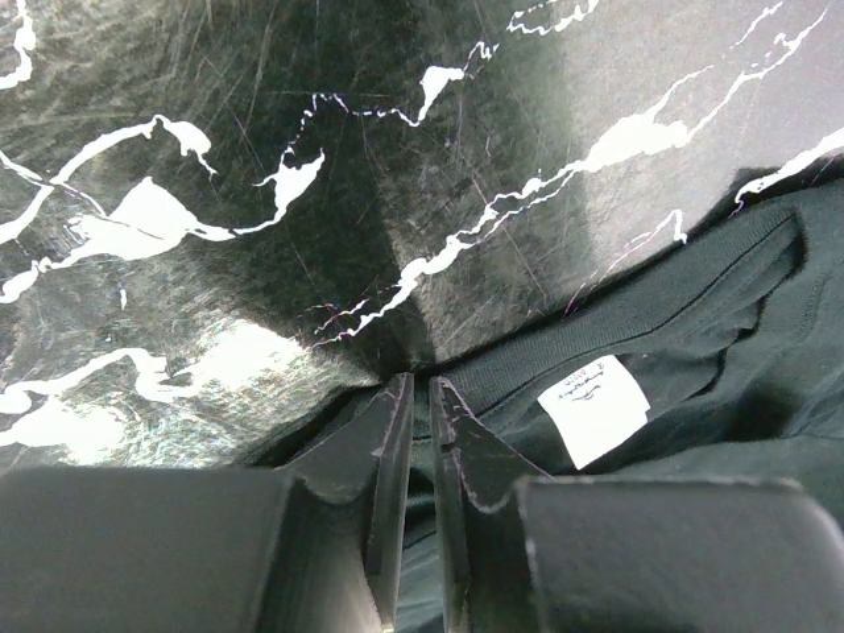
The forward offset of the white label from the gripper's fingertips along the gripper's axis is 0.6 centimeters.
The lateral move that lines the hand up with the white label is 5.9 centimeters to the right.
